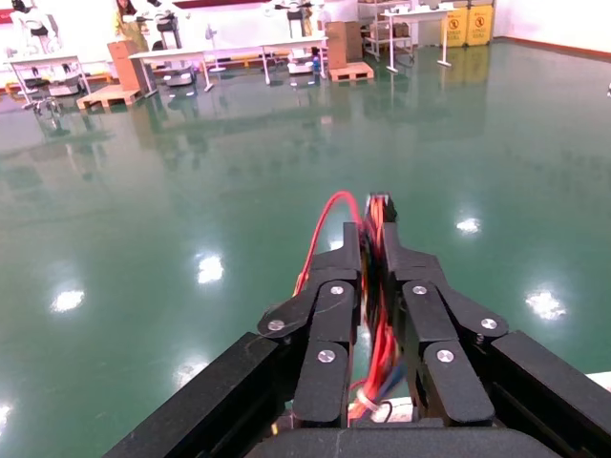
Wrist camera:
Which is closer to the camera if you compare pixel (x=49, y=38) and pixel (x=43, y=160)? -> pixel (x=43, y=160)
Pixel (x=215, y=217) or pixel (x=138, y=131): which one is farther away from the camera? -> pixel (x=138, y=131)
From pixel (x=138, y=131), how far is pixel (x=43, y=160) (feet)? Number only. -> 3.5
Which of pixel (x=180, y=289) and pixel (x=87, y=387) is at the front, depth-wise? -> pixel (x=87, y=387)
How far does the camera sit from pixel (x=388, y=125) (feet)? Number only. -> 15.0
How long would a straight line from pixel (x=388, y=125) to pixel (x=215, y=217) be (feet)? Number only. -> 8.1
